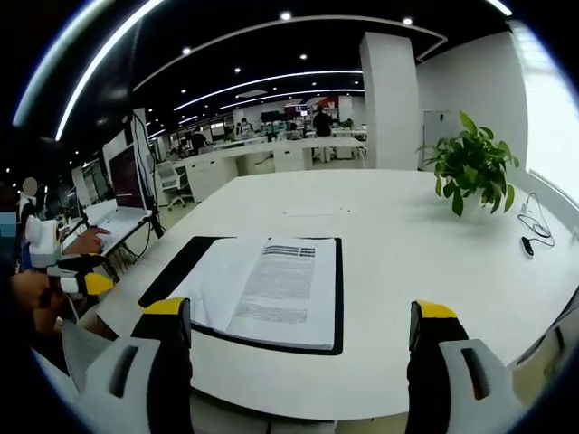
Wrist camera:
pixel [308, 250] depth from viewpoint (inches) ... 18.5
depth to pixel [408, 157] (inches) ... 97.4
camera depth of pixel [426, 189] (inches) ... 30.3
distant one of pixel [285, 151], pixel [443, 155] ... pixel [285, 151]
